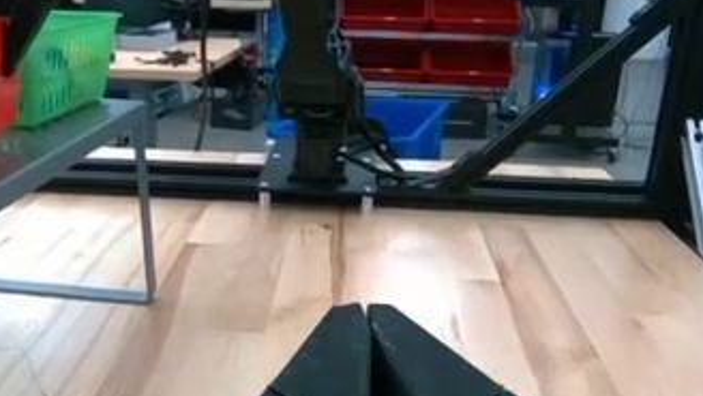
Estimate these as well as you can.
The camera sees the surface at <607, 202> at a depth of 0.748 m.
In this image, the depth of the surface at <303, 65> is roughly 0.664 m.
The surface at <468, 245> is at a depth of 0.656 m.
The photo places the surface at <271, 202> at a depth of 0.741 m.
The surface at <189, 204> has a depth from the camera of 0.729 m.
